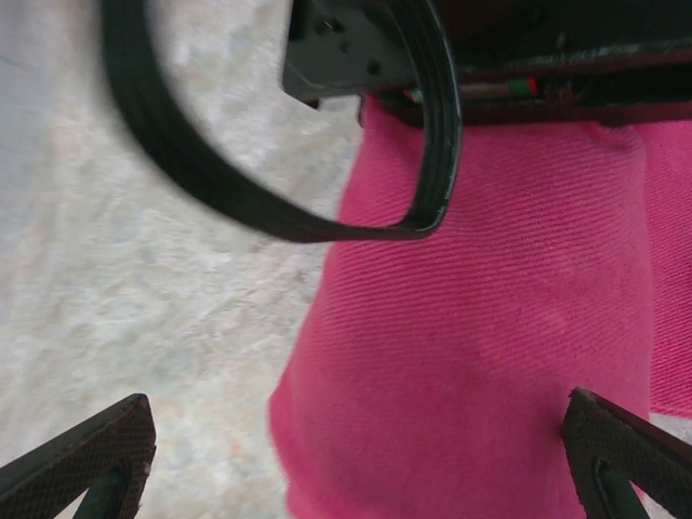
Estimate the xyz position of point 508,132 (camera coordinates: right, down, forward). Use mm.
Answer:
(39, -32, 105)

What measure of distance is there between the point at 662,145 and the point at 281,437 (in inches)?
6.84

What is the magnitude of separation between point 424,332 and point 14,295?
358mm

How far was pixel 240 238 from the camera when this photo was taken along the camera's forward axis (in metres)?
0.254

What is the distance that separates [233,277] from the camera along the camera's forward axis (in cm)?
25.2

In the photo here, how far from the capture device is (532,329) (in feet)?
0.323

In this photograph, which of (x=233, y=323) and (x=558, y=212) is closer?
(x=558, y=212)

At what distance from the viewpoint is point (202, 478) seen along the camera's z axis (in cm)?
24.2

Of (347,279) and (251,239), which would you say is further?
(251,239)

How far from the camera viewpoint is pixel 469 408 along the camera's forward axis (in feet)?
0.328

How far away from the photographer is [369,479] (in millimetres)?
110

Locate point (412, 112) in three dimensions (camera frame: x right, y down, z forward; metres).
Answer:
(0.015, -0.036, 0.104)

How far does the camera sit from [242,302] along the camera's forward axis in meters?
0.247

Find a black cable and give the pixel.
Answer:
(207, 183)

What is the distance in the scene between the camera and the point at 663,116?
0.295ft

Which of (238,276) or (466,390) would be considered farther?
(238,276)

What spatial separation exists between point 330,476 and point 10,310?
13.13 inches

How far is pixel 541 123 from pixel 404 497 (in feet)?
0.323
